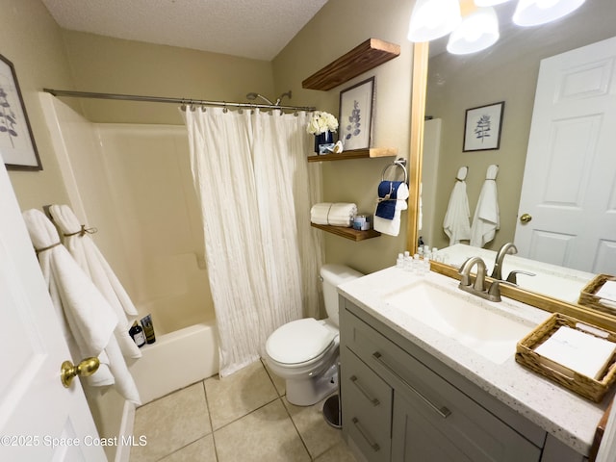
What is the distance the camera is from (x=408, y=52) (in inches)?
44.1

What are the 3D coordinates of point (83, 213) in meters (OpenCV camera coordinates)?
(-1.31, -0.10, 1.43)

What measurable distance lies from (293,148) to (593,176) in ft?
4.77

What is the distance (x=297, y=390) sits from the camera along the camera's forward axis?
4.99 ft

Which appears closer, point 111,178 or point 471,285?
point 471,285

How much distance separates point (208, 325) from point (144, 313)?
78 centimetres

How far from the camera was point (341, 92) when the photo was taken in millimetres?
1489

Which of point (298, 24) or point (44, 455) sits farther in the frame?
point (298, 24)

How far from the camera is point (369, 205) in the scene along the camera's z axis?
150 cm

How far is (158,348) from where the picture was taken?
156 centimetres

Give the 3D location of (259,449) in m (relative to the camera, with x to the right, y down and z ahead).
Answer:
(-0.26, 1.17, 1.32)

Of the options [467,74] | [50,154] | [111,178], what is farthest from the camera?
[111,178]

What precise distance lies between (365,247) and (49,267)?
1465 millimetres

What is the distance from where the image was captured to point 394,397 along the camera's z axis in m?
0.91

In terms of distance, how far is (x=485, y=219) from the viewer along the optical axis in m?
1.04

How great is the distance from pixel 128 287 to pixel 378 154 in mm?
2147

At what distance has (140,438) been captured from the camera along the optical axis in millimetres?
1410

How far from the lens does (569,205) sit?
2.69 feet

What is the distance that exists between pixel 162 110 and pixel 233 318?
1.76 meters

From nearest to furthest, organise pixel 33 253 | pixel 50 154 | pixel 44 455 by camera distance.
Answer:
pixel 44 455 → pixel 33 253 → pixel 50 154

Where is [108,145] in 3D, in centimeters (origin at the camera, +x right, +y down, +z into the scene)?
(-156, -67, 192)

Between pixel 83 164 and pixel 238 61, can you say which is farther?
pixel 238 61

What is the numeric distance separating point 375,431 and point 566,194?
3.80ft
